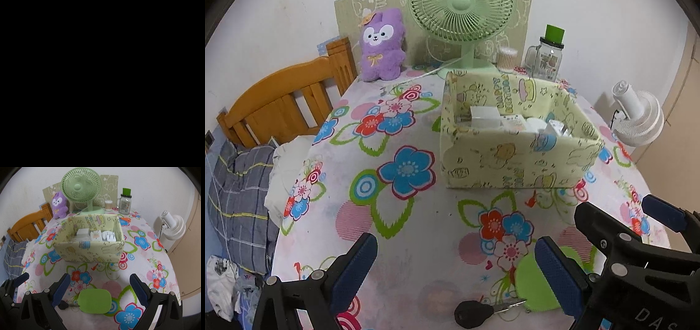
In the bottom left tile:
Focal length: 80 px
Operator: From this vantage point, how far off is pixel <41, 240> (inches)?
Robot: Its depth is about 13.9 inches.
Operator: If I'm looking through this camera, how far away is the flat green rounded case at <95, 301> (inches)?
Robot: The camera is 7.0 inches from the flat green rounded case at <95, 301>.
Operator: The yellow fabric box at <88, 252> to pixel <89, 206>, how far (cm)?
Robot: Close to 38.1 centimetres.
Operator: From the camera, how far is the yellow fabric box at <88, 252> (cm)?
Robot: Estimated at 20.3 centimetres.
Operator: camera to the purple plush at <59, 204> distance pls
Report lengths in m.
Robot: Somewhere near 0.410 metres.
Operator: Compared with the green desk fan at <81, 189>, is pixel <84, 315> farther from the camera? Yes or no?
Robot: no
